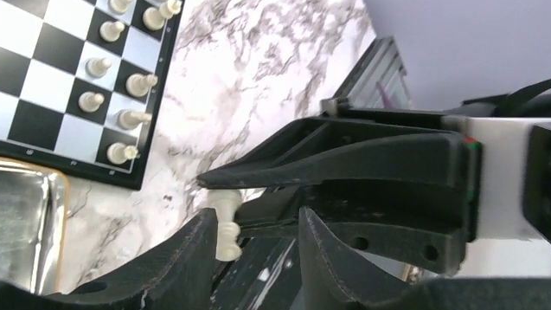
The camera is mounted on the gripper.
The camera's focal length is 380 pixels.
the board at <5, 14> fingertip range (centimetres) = 25.3
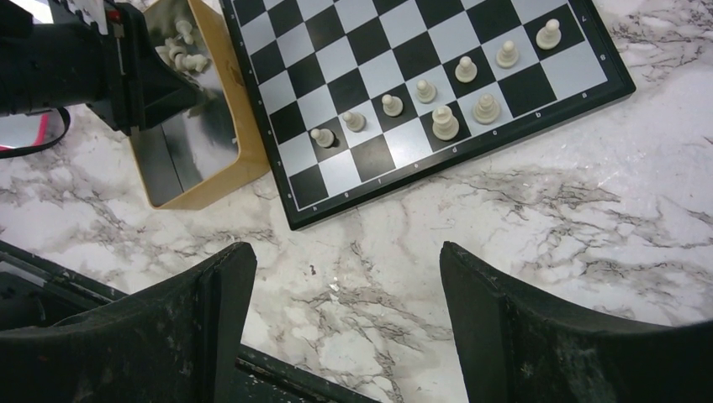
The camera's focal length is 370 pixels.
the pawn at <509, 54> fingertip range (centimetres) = 20.0
